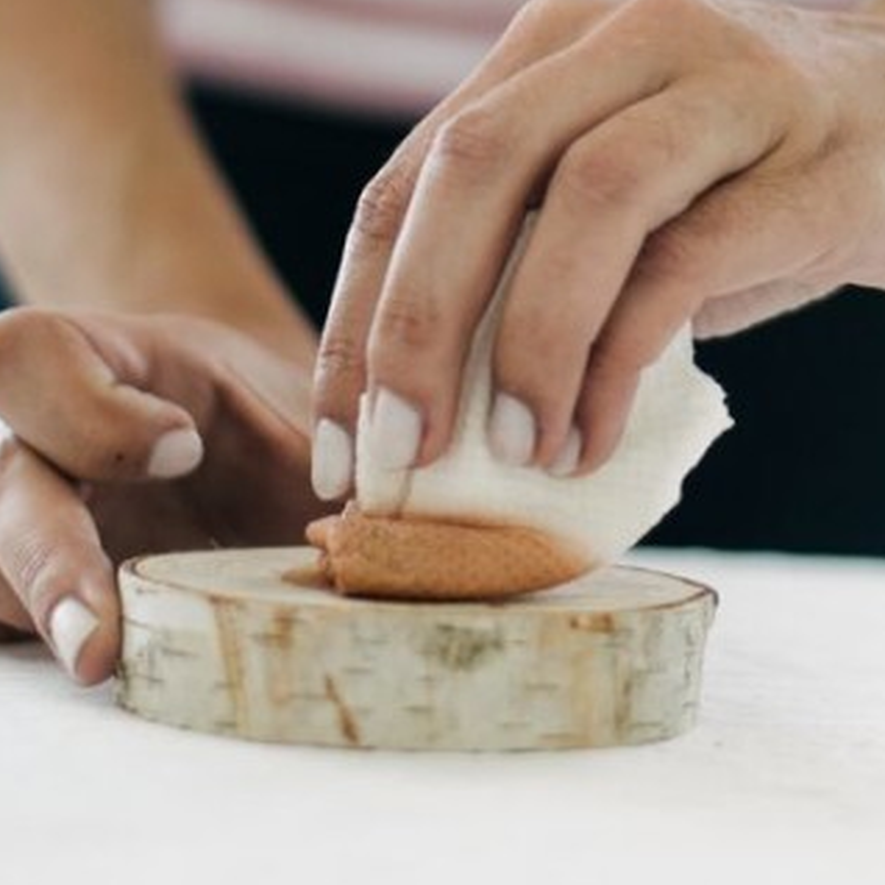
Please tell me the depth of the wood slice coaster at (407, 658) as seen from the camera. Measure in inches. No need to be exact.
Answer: 32 in
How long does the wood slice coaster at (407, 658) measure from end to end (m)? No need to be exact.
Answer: 0.10 m
